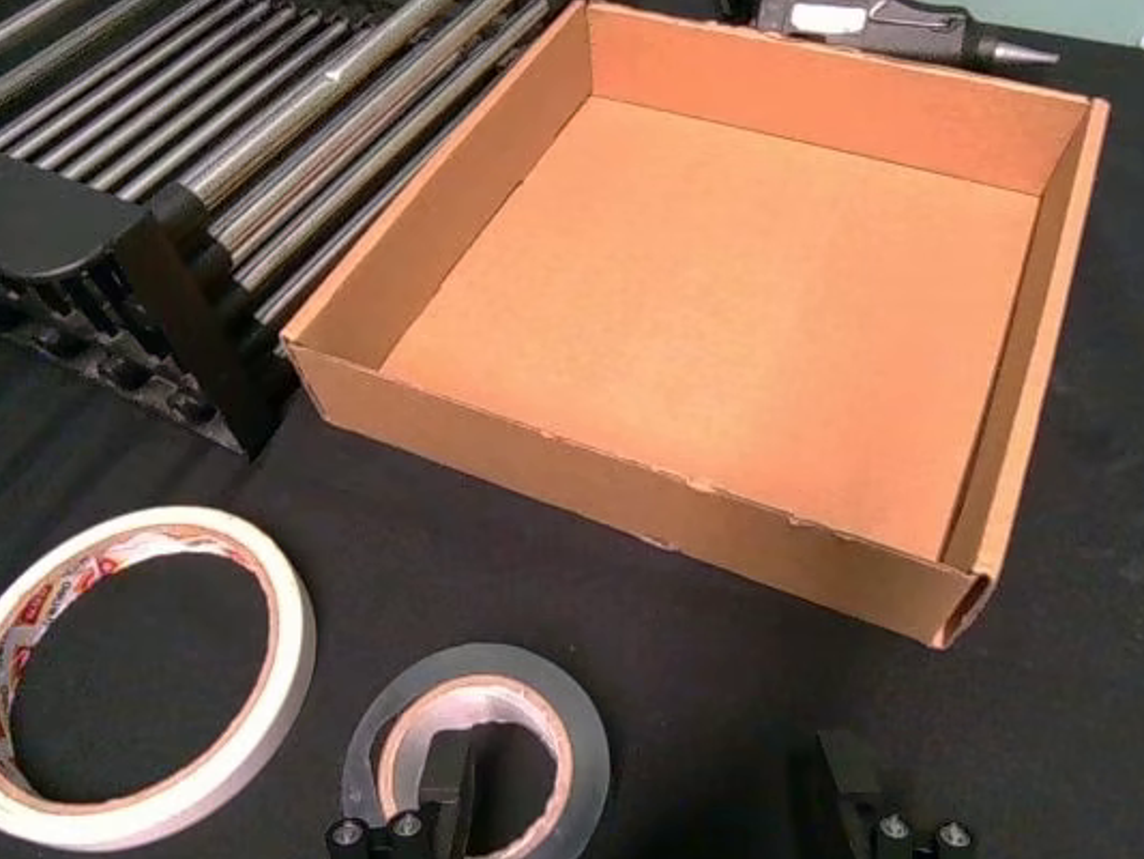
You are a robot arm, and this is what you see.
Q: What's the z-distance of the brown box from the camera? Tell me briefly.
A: Close to 24 cm.
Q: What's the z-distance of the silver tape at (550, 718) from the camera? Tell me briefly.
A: Close to 20 cm.
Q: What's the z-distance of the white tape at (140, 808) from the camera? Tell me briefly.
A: Close to 20 cm.
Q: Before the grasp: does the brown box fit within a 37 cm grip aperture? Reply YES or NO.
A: YES
